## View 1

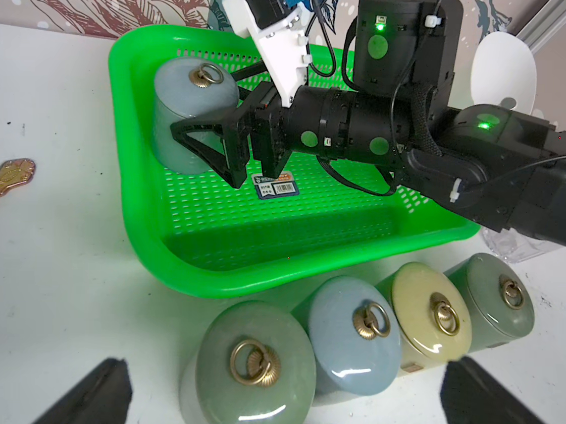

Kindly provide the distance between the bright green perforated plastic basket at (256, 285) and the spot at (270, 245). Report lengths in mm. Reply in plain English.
Around 131 millimetres, point to point.
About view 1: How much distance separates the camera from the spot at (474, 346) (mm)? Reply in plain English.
About 356 millimetres.
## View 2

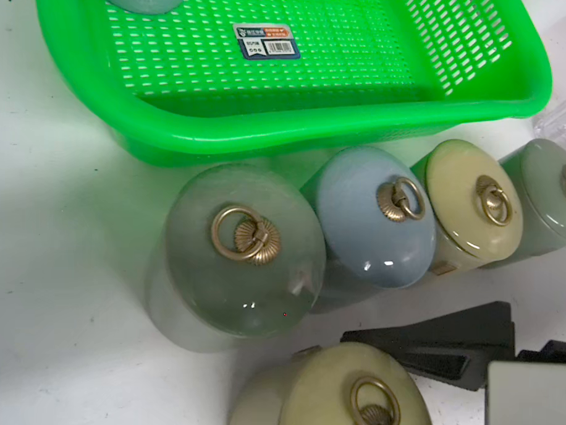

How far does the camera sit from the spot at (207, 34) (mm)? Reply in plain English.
Maybe 335 millimetres.
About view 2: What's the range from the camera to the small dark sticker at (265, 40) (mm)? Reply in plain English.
The camera is 354 millimetres from the small dark sticker at (265, 40).
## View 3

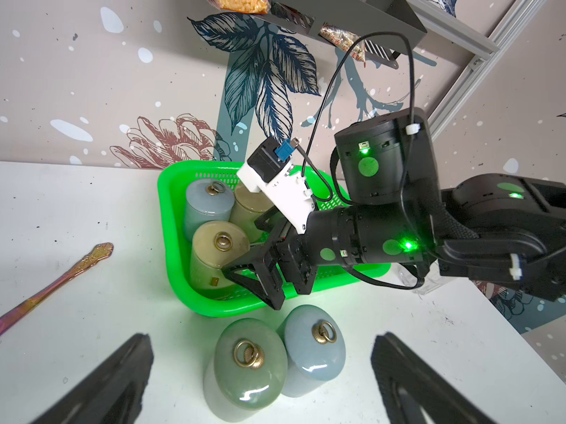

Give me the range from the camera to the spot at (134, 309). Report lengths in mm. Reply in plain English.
Roughly 311 millimetres from the viewpoint.
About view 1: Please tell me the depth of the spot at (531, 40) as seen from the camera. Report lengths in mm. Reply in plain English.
Maybe 690 millimetres.
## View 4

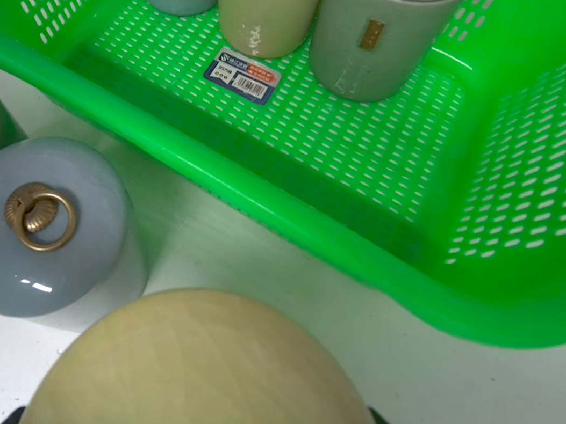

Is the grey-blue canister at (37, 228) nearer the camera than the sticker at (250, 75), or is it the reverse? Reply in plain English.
The grey-blue canister, by the look of it.
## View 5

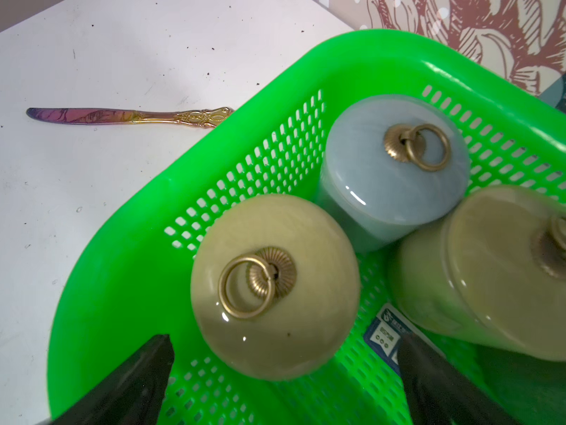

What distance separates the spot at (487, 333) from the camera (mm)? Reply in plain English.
About 113 millimetres.
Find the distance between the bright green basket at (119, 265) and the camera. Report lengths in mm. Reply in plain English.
Maybe 114 millimetres.
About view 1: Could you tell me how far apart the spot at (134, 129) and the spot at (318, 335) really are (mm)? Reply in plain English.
About 200 millimetres apart.
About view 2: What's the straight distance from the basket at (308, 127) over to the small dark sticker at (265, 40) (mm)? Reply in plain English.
Just about 172 millimetres.
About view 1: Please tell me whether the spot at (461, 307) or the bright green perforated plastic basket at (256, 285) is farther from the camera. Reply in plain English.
The spot at (461, 307), I'd say.
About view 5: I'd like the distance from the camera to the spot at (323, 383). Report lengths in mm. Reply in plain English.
Somewhere near 175 millimetres.
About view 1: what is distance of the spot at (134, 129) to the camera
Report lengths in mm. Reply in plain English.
It's 262 millimetres away.
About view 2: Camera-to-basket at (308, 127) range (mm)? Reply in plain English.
Looks like 214 millimetres.
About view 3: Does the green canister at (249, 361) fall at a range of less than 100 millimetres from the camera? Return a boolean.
false
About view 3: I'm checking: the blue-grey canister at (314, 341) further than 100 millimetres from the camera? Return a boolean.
true
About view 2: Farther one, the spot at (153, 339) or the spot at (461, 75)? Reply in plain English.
Farther: the spot at (461, 75)
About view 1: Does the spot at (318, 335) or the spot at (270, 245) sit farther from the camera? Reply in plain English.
That's the spot at (270, 245).
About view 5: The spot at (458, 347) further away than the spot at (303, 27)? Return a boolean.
false
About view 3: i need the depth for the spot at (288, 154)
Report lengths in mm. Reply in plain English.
Approximately 232 millimetres.
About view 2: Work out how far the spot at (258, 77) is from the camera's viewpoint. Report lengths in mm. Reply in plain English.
About 340 millimetres from the camera.
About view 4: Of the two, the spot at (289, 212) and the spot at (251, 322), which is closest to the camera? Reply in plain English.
The nearer one is the spot at (251, 322).
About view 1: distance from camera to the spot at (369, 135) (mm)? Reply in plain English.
263 millimetres from the camera.
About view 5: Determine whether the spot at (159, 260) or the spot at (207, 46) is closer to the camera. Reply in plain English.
Going with the spot at (159, 260).
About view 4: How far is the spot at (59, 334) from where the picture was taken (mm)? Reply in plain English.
The spot at (59, 334) sits about 195 millimetres away.
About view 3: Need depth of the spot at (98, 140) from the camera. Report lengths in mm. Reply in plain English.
That's 457 millimetres.
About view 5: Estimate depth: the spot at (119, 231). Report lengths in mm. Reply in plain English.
The camera is 114 millimetres from the spot at (119, 231).
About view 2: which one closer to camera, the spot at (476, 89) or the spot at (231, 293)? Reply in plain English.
The spot at (231, 293) is in front.
